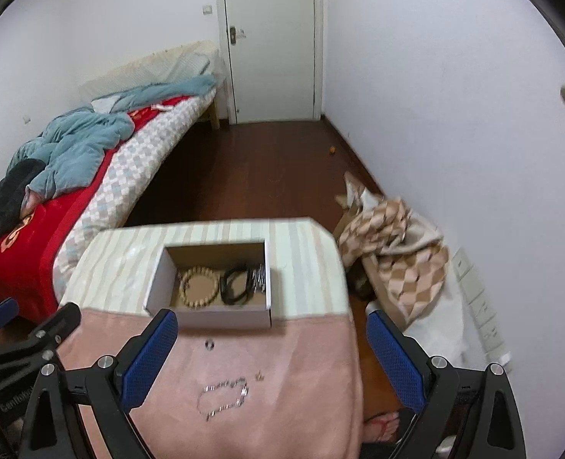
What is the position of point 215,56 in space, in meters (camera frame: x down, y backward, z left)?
(-1.538, -1.614, 0.562)

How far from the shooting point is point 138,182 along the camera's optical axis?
0.683 metres

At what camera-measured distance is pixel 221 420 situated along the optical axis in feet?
0.747

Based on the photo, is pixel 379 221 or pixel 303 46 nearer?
pixel 379 221

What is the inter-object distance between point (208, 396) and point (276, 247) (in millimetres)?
287

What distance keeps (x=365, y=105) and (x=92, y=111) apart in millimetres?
2098

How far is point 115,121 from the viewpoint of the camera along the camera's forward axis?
80.1 centimetres

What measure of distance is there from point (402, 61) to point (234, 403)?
1246 millimetres

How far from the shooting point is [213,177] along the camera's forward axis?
1464 millimetres

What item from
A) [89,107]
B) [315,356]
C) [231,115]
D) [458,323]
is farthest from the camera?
[231,115]

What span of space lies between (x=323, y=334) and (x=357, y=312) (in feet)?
1.773

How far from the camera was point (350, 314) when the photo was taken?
1.169 feet

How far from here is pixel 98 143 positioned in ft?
2.146

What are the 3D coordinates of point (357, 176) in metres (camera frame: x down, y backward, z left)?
(-0.345, -1.463, -0.486)

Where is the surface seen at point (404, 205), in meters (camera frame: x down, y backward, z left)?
(-0.091, -0.777, -0.444)

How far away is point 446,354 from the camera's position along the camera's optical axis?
1.525 ft

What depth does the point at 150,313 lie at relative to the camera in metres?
0.286

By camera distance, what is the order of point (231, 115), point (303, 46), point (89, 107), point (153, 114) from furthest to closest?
point (231, 115) > point (303, 46) > point (89, 107) > point (153, 114)

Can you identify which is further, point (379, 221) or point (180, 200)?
point (180, 200)

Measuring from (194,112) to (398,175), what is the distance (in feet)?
4.048

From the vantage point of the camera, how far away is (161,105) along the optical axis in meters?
1.168

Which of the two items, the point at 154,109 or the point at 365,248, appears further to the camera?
the point at 154,109

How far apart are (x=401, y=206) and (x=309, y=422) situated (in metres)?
0.714
